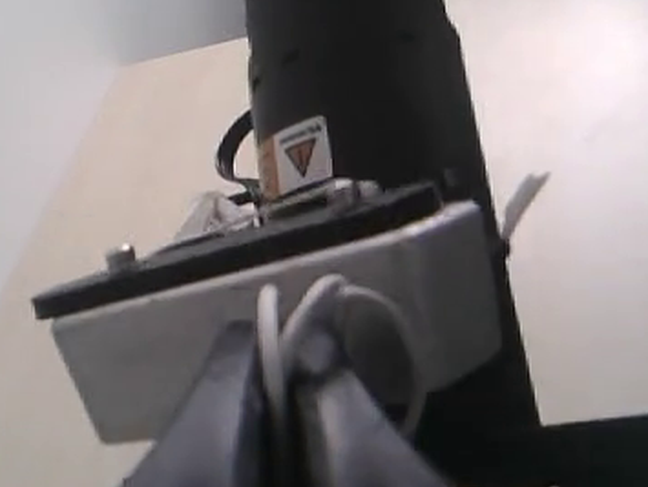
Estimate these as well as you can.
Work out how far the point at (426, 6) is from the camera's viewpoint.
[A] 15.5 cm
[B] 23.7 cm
[B]
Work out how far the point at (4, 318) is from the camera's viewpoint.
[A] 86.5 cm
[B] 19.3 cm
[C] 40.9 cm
[A]
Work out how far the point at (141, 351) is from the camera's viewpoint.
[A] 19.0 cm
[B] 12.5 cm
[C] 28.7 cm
[A]
